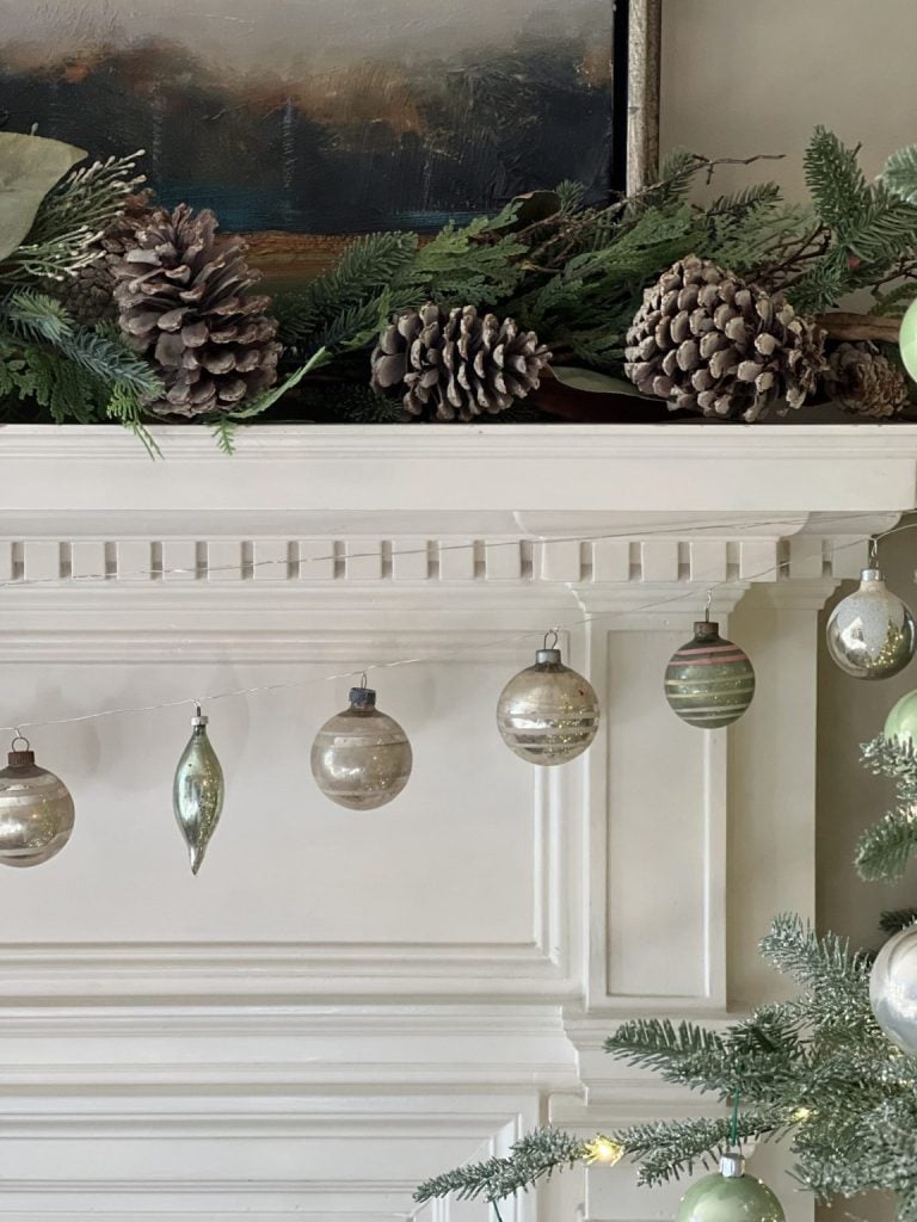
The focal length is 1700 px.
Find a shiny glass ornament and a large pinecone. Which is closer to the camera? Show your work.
Shiny glass ornament: at (198, 791), depth ≈ 100.6 cm
Large pinecone: at (195, 314), depth ≈ 90.9 cm
Compare the depths: 90.9 < 100.6
Answer: large pinecone
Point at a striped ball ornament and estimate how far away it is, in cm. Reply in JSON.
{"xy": [548, 711], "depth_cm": 100.1}
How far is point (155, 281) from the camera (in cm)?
90.8
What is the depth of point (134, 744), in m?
1.119
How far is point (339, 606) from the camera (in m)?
1.089
